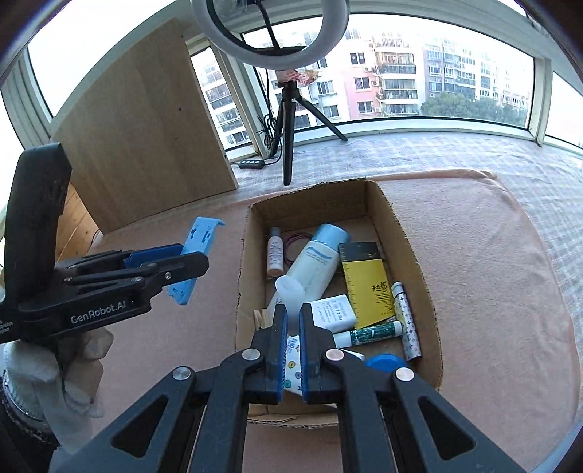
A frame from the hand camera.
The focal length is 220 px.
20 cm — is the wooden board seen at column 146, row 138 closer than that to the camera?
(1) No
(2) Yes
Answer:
1
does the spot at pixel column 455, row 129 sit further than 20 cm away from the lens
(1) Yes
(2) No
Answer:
1
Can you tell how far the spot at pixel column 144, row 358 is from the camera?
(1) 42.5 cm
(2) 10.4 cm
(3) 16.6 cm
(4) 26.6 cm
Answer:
4
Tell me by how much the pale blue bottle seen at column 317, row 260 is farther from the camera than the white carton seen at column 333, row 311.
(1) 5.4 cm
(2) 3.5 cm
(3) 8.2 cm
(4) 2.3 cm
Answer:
2
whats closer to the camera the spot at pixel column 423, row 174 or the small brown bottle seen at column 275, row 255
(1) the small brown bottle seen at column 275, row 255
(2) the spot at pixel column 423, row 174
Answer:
1
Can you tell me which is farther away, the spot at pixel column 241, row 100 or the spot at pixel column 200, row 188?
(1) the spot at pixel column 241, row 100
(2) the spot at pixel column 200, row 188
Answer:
2
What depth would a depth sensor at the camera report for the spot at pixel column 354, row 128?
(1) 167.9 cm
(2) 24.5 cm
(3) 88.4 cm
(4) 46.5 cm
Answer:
4
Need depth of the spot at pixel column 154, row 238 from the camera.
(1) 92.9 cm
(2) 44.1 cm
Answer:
2
